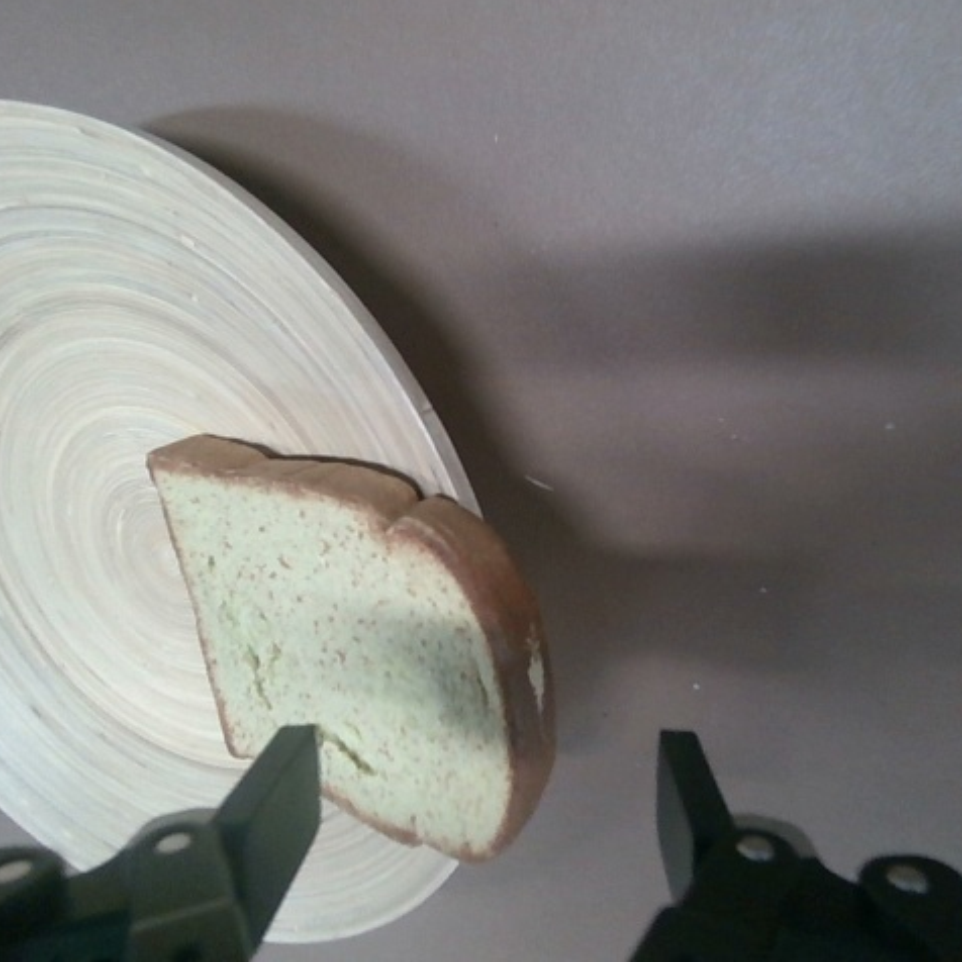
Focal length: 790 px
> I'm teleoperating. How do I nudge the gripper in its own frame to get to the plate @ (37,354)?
Using the gripper's own axes, the move from the fingertips to the plate @ (37,354) is 0.165 m to the left, 0.091 m up and 0.120 m forward.
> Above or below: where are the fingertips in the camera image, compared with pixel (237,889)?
In the camera image, the fingertips are above pixel (237,889).
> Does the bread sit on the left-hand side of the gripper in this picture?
yep
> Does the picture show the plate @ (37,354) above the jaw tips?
Yep.
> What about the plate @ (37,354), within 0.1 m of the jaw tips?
nope
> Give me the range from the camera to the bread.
Seen from the camera, the bread lies at a depth of 0.208 m.
